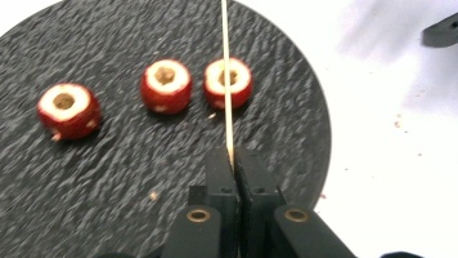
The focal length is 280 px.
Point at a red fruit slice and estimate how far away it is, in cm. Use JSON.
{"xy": [68, 106], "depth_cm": 15.1}
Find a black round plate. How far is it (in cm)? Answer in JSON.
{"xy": [49, 204], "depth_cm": 13.7}
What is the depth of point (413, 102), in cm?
19.1
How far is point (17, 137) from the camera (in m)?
0.15
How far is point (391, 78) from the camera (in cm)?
20.1
